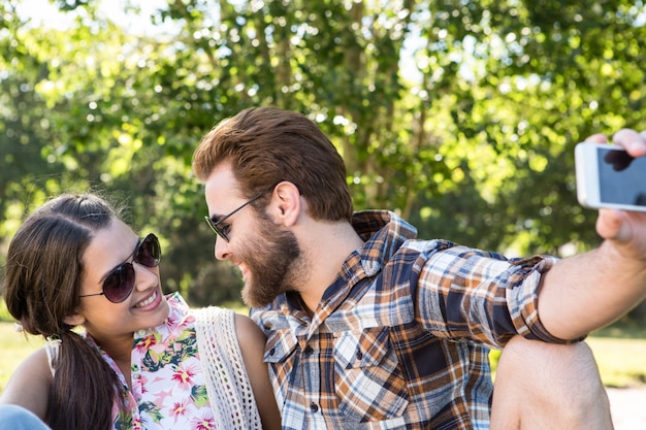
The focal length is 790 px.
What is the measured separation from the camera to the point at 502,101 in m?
9.42

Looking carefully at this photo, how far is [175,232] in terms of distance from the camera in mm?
22969

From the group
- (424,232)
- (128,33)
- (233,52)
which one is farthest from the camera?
(424,232)

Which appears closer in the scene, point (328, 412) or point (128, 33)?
point (328, 412)

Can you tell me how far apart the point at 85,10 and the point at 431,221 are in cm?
1492

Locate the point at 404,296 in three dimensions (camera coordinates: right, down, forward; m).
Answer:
(0.26, 0.26, 2.55)

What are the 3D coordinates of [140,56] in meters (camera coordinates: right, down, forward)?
(-1.59, -1.38, 6.89)

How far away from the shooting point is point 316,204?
9.64 feet

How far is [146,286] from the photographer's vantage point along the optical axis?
2934 mm

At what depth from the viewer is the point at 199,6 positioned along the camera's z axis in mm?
6422

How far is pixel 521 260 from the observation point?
88.7 inches

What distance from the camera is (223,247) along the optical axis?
303 cm

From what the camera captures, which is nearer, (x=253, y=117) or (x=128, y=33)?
(x=253, y=117)

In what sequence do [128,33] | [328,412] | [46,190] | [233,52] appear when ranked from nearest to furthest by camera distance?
[328,412] < [233,52] < [128,33] < [46,190]

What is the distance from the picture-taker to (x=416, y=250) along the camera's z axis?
2.62 m

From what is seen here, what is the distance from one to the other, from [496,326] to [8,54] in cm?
580

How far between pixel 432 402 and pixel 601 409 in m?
0.60

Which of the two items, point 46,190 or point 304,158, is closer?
point 304,158

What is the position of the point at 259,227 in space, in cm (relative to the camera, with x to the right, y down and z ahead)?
(-24, 5, 295)

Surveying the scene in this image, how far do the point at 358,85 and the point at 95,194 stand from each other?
9.80 ft

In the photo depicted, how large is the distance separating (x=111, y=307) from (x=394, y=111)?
18.4ft

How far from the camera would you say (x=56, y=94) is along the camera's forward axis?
8625mm

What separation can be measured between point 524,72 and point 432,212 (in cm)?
1561
